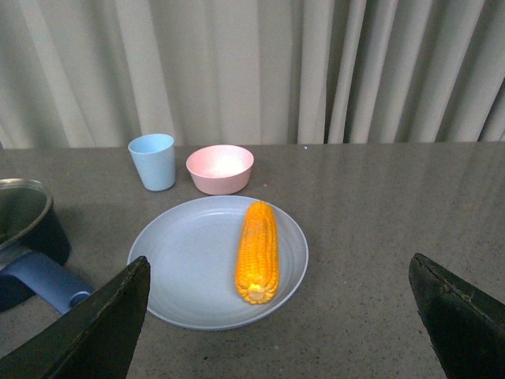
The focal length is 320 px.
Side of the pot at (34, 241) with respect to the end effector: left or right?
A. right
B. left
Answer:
B. left
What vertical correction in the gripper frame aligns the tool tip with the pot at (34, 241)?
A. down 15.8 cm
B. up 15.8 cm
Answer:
A. down 15.8 cm
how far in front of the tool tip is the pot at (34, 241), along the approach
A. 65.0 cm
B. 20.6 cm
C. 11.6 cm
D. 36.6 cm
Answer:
B. 20.6 cm
